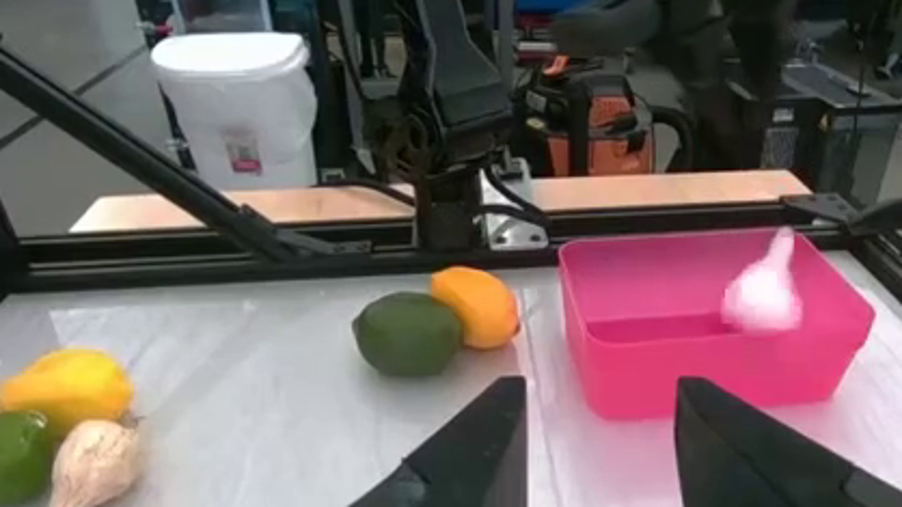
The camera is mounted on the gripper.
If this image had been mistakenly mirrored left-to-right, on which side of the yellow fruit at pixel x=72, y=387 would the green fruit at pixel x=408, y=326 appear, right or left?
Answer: Left.
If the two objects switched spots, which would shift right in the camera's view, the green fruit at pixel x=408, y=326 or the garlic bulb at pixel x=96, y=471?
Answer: The garlic bulb.
